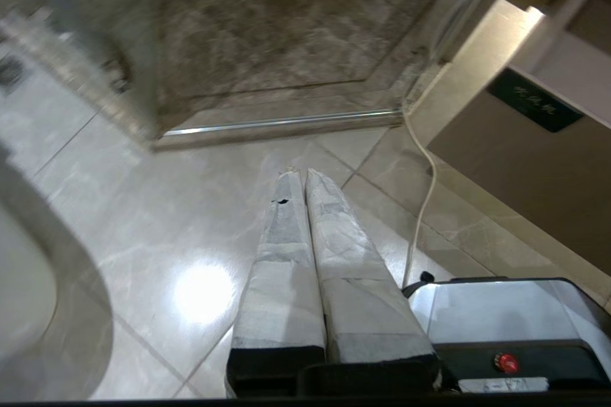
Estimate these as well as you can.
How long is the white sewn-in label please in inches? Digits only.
not in the image
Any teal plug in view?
no
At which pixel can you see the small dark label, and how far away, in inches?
(533, 107), 18.0 inches
